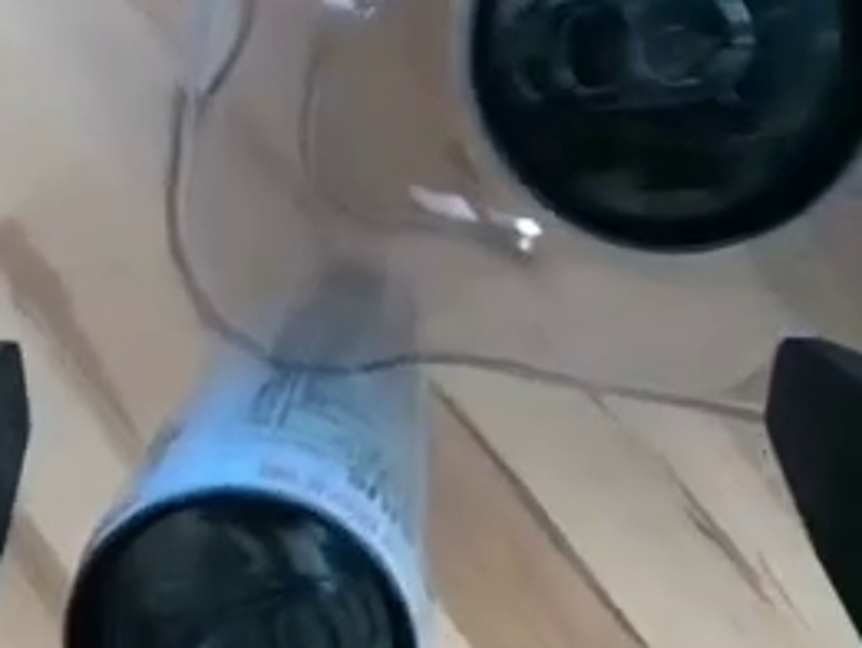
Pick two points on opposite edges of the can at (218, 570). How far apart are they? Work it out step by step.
True size ≈ 5.3 cm
Edges: (80, 570), (424, 570)
Apparent size = 424 - 80 = 344 px
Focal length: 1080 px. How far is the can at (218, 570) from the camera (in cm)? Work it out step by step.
Distance from the camera = focal length * true size / apparent size = 1080 * 5.3 / 344 = 16.6 cm
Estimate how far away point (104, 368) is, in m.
0.323
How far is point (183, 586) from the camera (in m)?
0.163
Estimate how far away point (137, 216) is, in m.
0.314
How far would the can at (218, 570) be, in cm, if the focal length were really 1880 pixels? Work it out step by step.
Distance from the camera = focal length * true size / apparent size = 1880 * 5.3 / 344 = 29.0 cm
